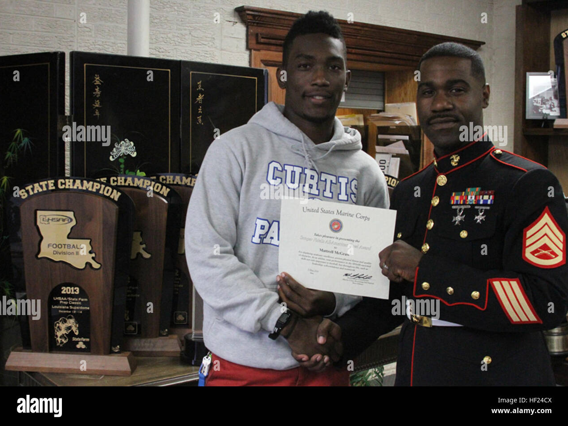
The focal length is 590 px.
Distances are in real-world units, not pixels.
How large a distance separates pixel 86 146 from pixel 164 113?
30 cm

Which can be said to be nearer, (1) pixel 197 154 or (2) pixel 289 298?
(2) pixel 289 298

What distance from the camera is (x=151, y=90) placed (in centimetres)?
201

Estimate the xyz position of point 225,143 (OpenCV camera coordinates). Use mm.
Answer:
(-144, -169, 1440)

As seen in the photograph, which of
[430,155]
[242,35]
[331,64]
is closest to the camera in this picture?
[331,64]

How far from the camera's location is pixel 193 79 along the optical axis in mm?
2082

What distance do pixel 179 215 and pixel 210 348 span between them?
429 mm

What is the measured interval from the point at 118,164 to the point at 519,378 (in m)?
1.35

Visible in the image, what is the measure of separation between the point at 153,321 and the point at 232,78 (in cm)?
95

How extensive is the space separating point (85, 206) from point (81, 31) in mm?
1568

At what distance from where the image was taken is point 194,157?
2.13 m

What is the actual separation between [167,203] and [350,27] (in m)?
2.41

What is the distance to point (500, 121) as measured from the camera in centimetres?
456

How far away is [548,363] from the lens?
1.29 m

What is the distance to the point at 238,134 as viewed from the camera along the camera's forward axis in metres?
1.47

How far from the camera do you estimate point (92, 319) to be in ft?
5.11

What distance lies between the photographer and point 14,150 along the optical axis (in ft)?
6.28

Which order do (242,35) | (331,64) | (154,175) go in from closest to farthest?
(331,64), (154,175), (242,35)

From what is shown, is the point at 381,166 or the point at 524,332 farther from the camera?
the point at 381,166

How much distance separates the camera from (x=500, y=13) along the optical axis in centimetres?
455

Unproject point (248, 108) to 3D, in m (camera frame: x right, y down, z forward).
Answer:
(-0.13, -0.39, 2.20)

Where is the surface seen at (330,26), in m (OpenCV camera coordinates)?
(0.12, -0.48, 1.52)

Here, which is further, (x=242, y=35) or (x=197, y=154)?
(x=242, y=35)
